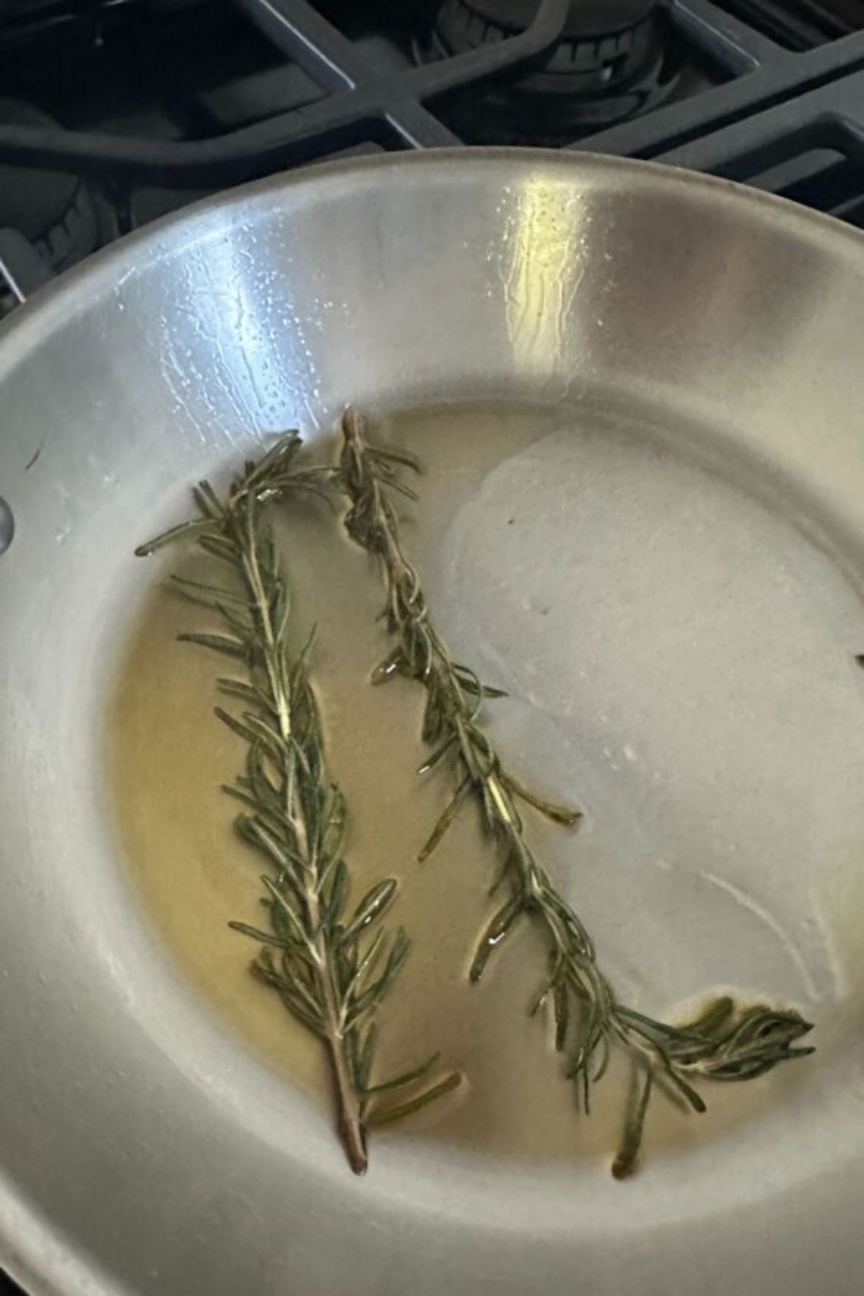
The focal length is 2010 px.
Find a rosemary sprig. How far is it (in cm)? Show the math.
Pixel: (522, 869)
Edges: (346, 416), (698, 1110)
Size in the image = √((698 − 346)² + (1110 − 416)²) = 778 px
Physical size ≈ 13.0 cm
Distance = focal length × physical size / size in the image = 2010 × 13.0 / 778 = 33.6 cm
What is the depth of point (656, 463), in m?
0.404
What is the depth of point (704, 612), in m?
0.382
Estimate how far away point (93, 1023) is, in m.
0.322
